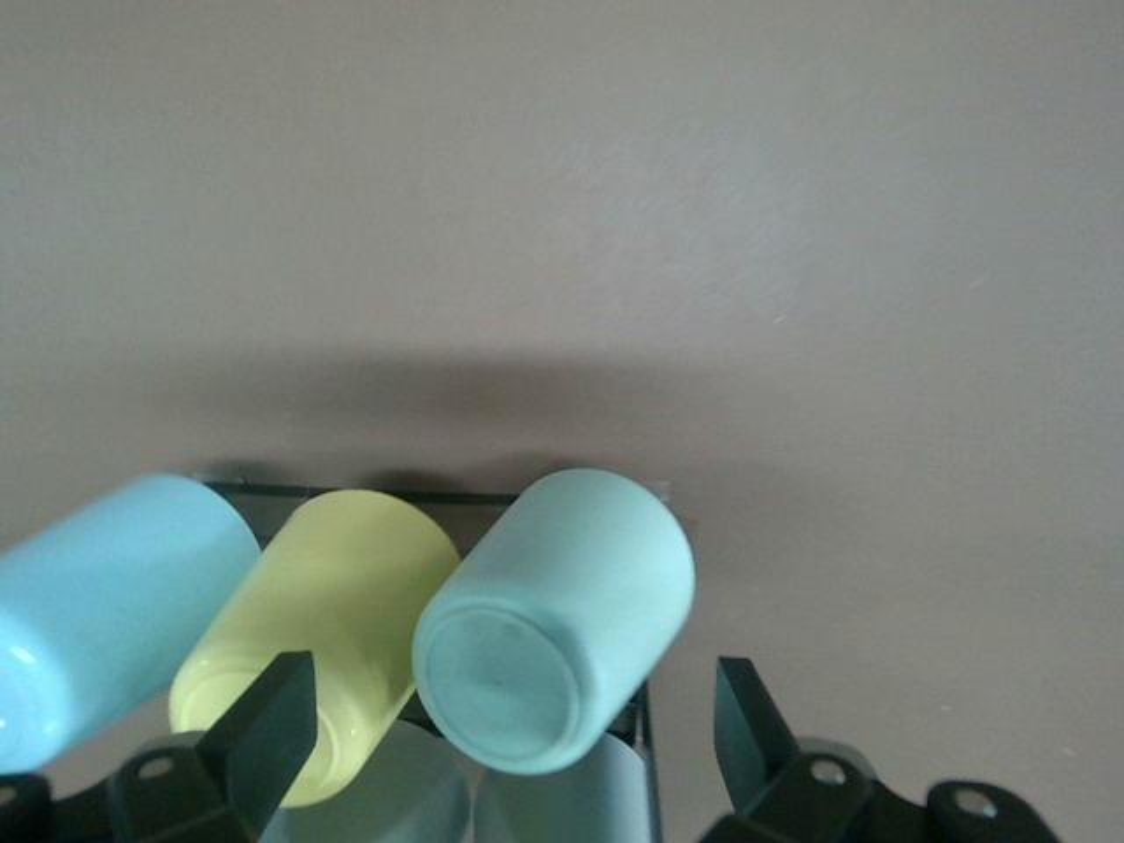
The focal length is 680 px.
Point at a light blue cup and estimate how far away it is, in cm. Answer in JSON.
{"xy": [552, 622], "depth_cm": 17.9}
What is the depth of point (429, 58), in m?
0.300
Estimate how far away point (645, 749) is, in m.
0.354
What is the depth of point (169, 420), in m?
0.338
